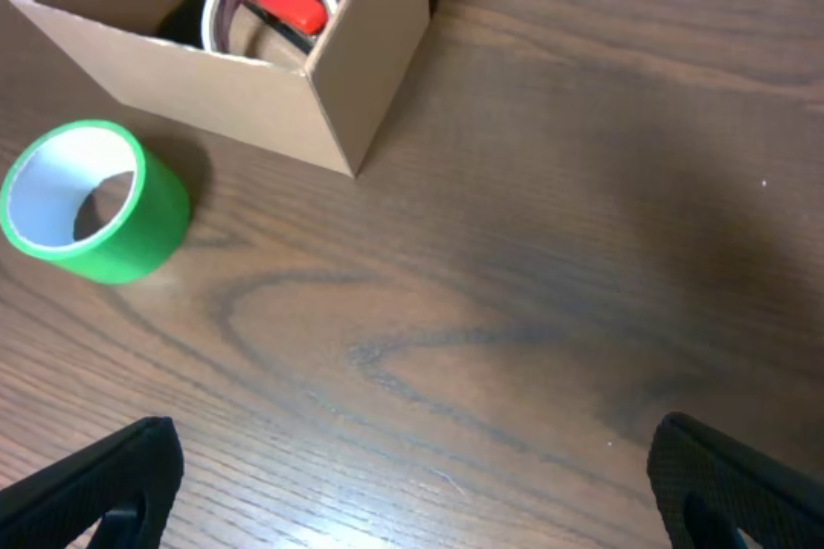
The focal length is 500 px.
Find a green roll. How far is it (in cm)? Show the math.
Position in the image: (89, 151)
Edges: (29, 148), (154, 267)
Size in pixels = √((154 - 29)² + (267 - 148)²) = 173 px
True size ≈ 9.7 cm
Depth = focal length × true size / size in pixels = 500 × 9.7 / 173 = 28.0 cm
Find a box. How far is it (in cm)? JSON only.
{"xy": [302, 112], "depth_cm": 26.0}
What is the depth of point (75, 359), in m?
0.30
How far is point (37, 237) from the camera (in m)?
0.29
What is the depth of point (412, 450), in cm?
26.4
